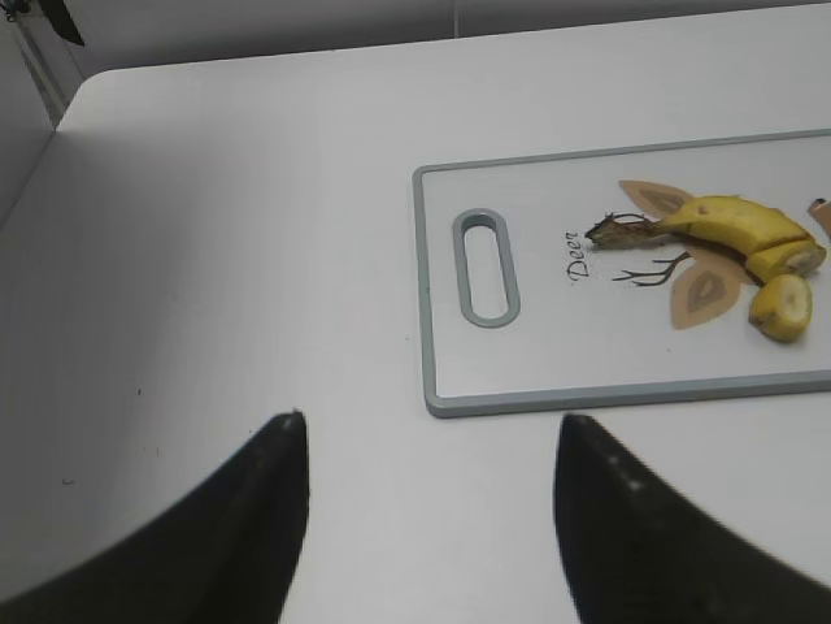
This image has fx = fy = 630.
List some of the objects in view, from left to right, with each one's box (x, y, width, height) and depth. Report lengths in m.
- white cutting board: [414, 131, 417, 286], 0.407 m
- yellow banana: [586, 196, 240, 86], 0.410 m
- banana piece: [656, 196, 156, 60], 0.418 m
- banana piece: [745, 239, 82, 44], 0.401 m
- banana piece: [749, 274, 64, 68], 0.386 m

